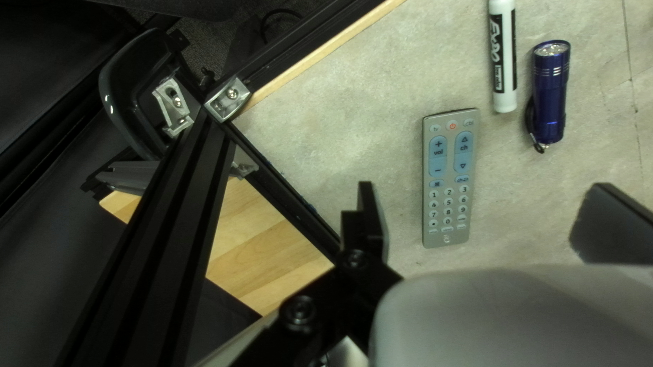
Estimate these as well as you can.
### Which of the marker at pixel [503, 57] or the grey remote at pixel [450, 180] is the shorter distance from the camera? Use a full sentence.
Comparing the marker at pixel [503, 57] and the grey remote at pixel [450, 180], the smaller distance from the camera belongs to the marker.

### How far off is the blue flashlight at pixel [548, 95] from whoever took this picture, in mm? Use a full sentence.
The distance between the camera and the blue flashlight at pixel [548, 95] comes out to 297 mm.

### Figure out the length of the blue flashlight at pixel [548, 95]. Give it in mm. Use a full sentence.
The longest side of the blue flashlight at pixel [548, 95] is approximately 98 mm.

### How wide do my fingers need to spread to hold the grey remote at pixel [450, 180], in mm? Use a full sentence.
The grey remote at pixel [450, 180] has a width of 49 mm.

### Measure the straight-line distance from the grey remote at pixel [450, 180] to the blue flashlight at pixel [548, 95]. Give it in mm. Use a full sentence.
The direct distance between the grey remote at pixel [450, 180] and the blue flashlight at pixel [548, 95] works out to 104 mm.

